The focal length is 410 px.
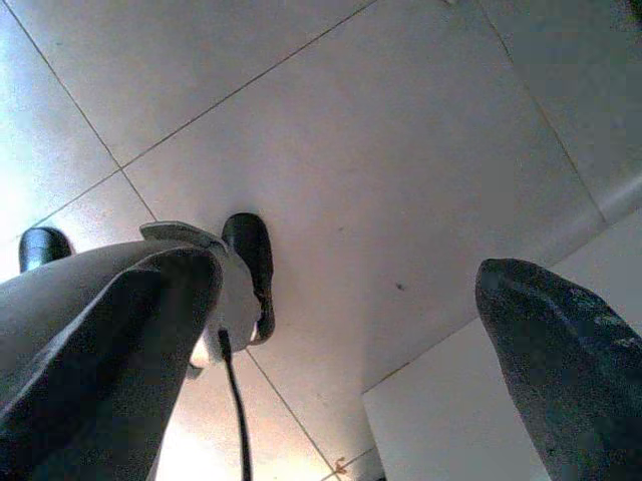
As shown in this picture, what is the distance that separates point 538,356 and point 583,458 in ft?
0.056

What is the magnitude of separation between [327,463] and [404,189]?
0.466 m

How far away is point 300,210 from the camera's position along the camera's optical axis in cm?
61.6

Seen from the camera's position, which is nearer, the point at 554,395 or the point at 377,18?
the point at 554,395

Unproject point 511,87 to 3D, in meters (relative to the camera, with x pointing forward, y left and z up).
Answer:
(0.622, -0.291, 0.228)

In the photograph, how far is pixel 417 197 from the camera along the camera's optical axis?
0.630m

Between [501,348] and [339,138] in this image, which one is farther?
[339,138]

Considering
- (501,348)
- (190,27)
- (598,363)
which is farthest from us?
(190,27)

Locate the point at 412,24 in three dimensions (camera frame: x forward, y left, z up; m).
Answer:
(0.594, -0.134, 0.311)

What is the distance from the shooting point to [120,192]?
59.1cm

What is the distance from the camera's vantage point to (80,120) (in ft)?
1.905

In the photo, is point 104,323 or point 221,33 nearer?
point 104,323

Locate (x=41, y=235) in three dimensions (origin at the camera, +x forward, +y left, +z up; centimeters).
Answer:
(56.9, 39.3, 0.0)

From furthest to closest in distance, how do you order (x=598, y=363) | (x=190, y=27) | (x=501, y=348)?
1. (x=190, y=27)
2. (x=501, y=348)
3. (x=598, y=363)

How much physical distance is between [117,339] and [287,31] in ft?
1.984

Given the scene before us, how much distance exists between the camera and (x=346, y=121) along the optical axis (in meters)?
0.605

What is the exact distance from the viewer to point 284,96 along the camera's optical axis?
594mm

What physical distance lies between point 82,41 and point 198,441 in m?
0.614

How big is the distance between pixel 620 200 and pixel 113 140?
2.449 ft

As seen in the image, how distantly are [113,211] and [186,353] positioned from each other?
57.6 cm

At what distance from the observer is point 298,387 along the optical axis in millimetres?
660

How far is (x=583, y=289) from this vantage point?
7.3cm

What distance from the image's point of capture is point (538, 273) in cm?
8.2
